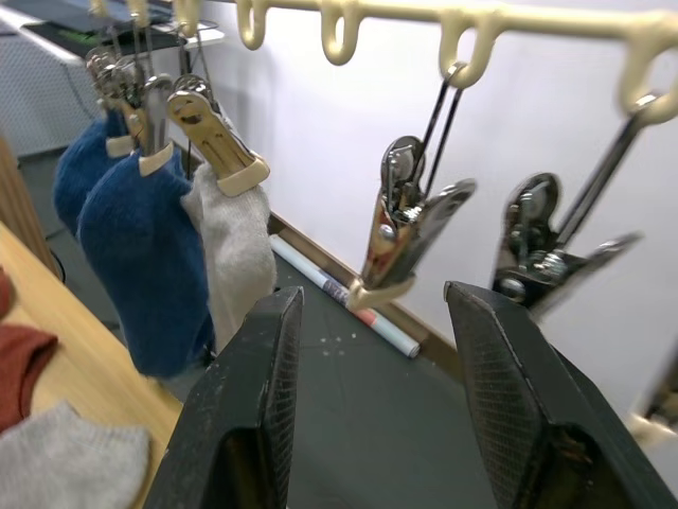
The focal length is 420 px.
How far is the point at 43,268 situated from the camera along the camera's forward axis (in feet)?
1.185

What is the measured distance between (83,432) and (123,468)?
0.133 feet

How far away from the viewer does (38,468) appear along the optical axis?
24.2cm

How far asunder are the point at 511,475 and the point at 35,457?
0.290m

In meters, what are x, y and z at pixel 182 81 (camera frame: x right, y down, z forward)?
(-0.063, -0.069, 0.162)

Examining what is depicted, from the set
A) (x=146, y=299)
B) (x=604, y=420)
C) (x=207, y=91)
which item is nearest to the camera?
(x=604, y=420)

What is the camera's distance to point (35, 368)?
0.942 feet

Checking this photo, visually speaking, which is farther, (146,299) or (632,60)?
(146,299)

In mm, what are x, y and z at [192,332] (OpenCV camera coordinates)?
(-93, 49, 256)

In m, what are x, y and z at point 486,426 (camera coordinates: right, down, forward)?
(0.028, 0.033, 0.078)

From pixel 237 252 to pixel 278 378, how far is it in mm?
99

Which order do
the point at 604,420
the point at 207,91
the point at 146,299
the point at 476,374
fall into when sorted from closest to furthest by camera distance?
the point at 604,420, the point at 476,374, the point at 207,91, the point at 146,299

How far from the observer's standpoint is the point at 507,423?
0.068 metres

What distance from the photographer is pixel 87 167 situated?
214mm

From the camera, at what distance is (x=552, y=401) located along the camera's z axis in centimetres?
6.1

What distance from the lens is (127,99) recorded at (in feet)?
0.624

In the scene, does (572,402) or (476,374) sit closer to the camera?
(572,402)

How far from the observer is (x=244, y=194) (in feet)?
0.569

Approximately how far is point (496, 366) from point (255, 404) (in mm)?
42

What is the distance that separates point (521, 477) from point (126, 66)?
0.217 meters

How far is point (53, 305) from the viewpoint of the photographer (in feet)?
1.093

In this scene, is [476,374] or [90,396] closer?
[476,374]

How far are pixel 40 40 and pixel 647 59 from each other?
1192mm
